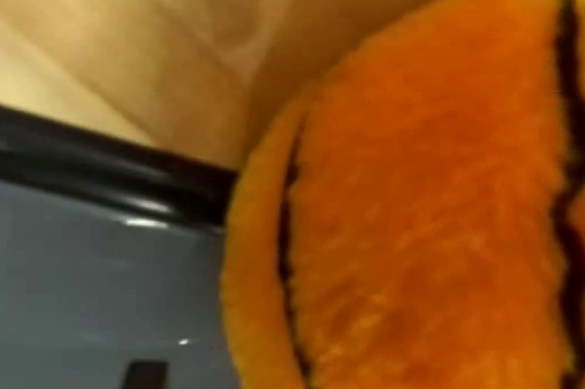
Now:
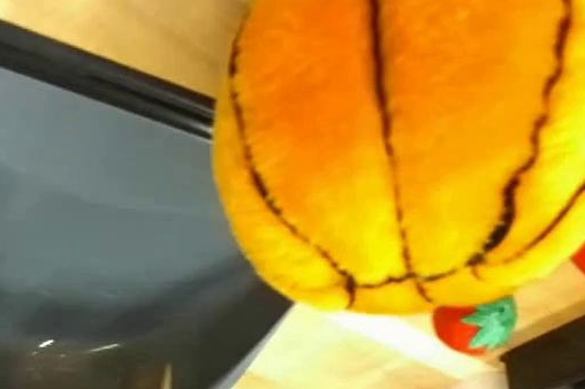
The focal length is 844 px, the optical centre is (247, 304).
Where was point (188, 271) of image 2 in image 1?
out of view
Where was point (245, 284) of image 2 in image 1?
out of view
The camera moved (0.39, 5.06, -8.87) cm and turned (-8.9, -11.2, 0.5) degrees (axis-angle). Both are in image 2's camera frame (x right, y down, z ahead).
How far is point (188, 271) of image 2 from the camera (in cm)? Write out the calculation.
Same point in image 1: out of view, so can't triangulate
Depth by eye ≈ 42.0 cm
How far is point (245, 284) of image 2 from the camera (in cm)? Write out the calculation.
Same point in image 1: out of view, so can't triangulate
Depth by eye ≈ 42.1 cm
